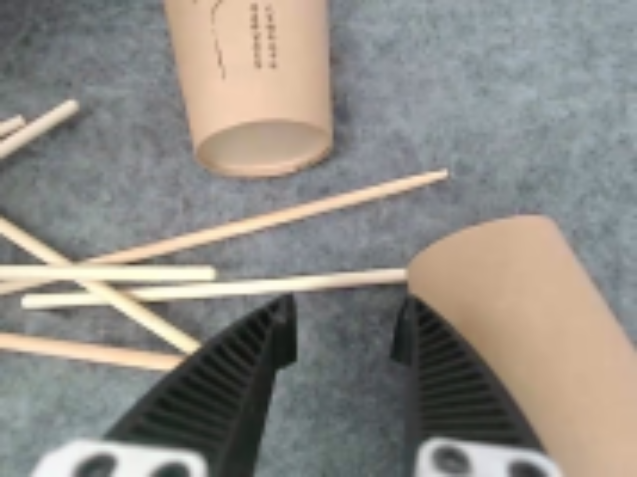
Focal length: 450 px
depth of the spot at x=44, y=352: 15.4 cm.
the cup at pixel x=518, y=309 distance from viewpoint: 12.1 cm.
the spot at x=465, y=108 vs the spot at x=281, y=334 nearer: The spot at x=281, y=334.
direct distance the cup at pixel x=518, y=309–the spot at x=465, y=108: 11.5 cm.
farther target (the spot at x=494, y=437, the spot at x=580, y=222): The spot at x=580, y=222.
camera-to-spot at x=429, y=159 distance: 19.6 cm.
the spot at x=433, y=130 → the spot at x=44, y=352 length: 17.5 cm.
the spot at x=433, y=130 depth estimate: 20.1 cm.
